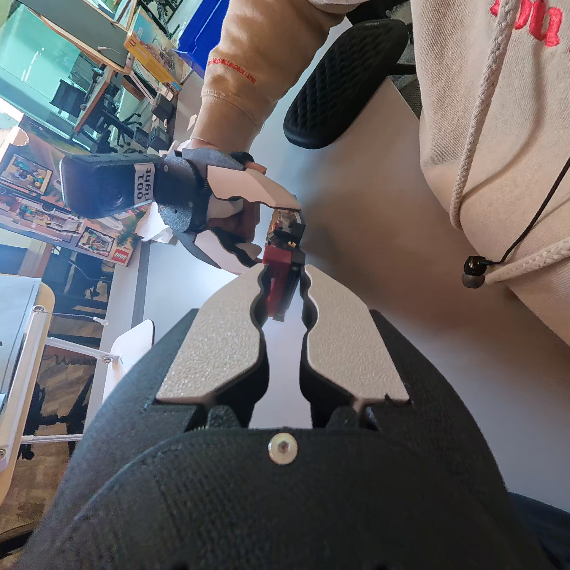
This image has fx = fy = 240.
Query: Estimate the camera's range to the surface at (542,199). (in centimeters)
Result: 11.6 cm
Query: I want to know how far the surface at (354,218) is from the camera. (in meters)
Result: 0.273 m
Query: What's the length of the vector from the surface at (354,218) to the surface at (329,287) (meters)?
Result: 0.193 m
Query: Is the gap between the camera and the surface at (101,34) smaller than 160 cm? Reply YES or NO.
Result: YES
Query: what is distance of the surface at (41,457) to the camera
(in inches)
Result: 97.0 in
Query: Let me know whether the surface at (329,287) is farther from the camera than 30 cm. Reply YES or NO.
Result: NO
